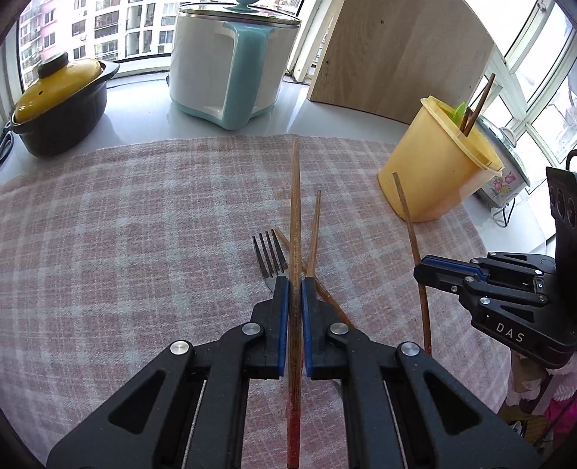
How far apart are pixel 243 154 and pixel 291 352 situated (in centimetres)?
21.4

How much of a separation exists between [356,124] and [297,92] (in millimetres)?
129

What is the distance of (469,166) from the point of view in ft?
0.564

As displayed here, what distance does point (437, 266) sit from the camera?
0.481 ft

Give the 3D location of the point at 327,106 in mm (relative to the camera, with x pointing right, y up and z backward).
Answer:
(74, 245, -386)

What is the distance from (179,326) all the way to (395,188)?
0.279 metres

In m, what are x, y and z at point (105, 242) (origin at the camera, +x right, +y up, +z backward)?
(-0.160, -0.009, -0.153)

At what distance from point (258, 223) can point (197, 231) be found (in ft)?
0.188

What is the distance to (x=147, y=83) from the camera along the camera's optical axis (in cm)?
28.1

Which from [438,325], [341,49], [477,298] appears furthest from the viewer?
[341,49]

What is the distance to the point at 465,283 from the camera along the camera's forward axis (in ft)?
0.388

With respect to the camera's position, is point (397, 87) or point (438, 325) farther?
point (397, 87)

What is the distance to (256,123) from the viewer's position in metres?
0.291

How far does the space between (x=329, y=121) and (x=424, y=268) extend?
0.298 meters

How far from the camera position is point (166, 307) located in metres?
0.151

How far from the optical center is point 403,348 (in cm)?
6.6

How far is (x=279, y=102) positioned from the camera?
1.120ft

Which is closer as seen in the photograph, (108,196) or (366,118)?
(108,196)

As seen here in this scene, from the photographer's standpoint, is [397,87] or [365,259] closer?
[365,259]

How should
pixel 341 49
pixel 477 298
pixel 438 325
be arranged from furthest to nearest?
pixel 341 49
pixel 438 325
pixel 477 298

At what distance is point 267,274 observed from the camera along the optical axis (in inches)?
7.43

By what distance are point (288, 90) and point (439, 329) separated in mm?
457

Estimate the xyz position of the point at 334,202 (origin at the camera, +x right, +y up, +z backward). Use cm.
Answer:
(5.2, 3.5, -25.3)
